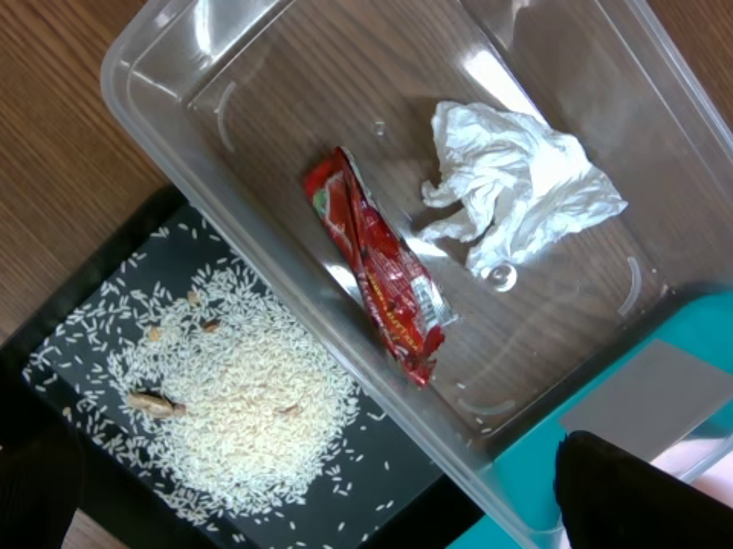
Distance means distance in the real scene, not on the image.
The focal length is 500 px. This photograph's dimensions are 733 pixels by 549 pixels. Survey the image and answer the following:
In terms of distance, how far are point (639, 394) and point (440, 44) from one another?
0.762 ft

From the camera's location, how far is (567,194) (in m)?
0.28

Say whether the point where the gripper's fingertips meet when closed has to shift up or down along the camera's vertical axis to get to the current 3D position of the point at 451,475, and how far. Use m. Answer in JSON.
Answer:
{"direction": "down", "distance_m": 0.061}

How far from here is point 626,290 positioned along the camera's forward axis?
1.105ft

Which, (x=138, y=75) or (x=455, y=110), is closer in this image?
(x=138, y=75)

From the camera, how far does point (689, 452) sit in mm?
265

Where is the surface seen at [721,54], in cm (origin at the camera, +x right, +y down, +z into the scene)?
(21.4, -13.4, 31.8)

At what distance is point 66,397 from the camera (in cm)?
29.4

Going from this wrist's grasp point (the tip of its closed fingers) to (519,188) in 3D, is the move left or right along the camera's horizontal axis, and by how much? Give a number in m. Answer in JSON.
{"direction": "right", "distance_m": 0.085}

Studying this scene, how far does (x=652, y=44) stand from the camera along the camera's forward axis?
25.3cm

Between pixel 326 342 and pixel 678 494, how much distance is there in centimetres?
15.9

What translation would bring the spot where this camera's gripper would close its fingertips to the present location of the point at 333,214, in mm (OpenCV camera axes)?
(-10, -68, 182)

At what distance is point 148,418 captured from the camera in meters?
0.30

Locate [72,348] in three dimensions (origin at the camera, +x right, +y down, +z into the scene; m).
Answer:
(-0.180, 0.045, 0.288)

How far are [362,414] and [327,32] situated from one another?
233 mm

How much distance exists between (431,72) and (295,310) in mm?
168

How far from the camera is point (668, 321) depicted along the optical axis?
332mm

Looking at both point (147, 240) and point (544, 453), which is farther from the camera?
point (544, 453)

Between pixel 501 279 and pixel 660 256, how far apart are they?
0.350ft

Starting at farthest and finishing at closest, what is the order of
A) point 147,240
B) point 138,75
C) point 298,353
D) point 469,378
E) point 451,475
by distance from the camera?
1. point 469,378
2. point 298,353
3. point 147,240
4. point 451,475
5. point 138,75

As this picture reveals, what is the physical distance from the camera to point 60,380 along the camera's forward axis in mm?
291

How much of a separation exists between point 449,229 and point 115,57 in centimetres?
18.1

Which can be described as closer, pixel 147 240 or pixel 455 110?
pixel 455 110

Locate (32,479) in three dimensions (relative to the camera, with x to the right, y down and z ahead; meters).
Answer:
(-0.053, 0.033, 0.074)

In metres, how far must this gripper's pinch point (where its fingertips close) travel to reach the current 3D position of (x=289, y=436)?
0.24

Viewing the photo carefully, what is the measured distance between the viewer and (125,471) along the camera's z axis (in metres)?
0.31

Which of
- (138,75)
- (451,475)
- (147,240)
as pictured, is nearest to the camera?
(138,75)
